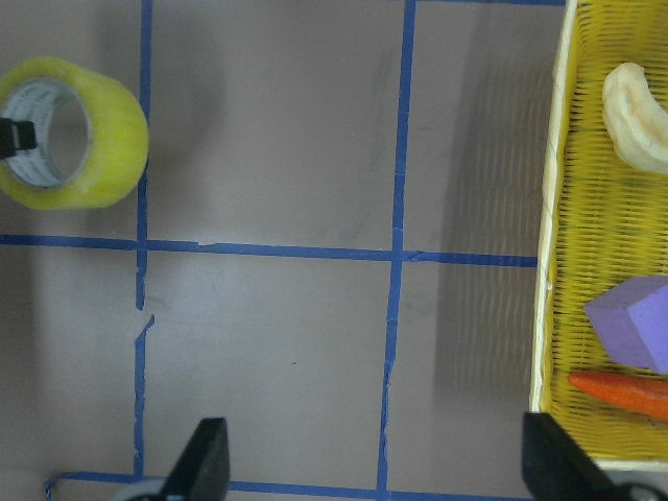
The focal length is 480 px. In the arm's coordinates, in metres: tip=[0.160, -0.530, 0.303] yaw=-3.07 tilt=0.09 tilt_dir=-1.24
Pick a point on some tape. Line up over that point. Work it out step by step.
Tape: at (100, 137)
Spot straight below the gripper: (359, 307)
Gap right in the picture ≈ -0.190 m
Gap up in the picture ≈ 0.144 m
Picture right, in the arm's axes = (cos(yaw), sin(yaw)) = (cos(-3.07), sin(-3.07)) = (-0.997, -0.072)
Picture up, in the arm's axes = (-sin(yaw), cos(yaw)) = (0.072, -0.997)
Move = gap right · picture right + gap up · picture up = -0.190 · (-0.997, -0.072) + 0.144 · (0.072, -0.997) = (0.200, -0.130) m
Target = tip + move = (0.160, -0.530) + (0.200, -0.130) = (0.360, -0.660) m
Length of the move = √(0.200² + (-0.130)²) = 0.239 m
Lined up already (within 0.02 m)? 0.239 ≥ 0.02, so no
